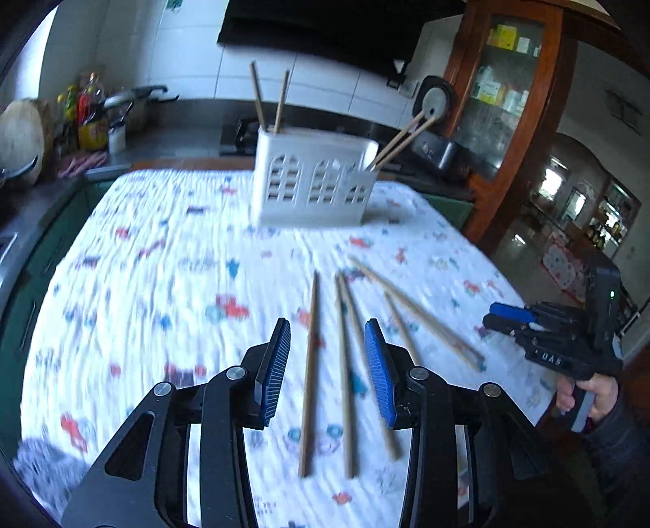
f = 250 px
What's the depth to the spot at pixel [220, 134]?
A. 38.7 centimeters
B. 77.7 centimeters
B
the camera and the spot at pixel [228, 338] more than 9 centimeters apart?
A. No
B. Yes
B
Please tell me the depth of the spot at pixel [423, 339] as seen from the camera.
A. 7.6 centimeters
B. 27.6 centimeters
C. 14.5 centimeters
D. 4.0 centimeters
B
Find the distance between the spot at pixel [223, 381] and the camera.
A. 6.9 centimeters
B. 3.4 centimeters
A
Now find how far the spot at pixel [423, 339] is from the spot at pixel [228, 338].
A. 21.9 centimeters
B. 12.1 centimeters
A
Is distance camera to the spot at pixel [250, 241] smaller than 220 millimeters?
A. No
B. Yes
A
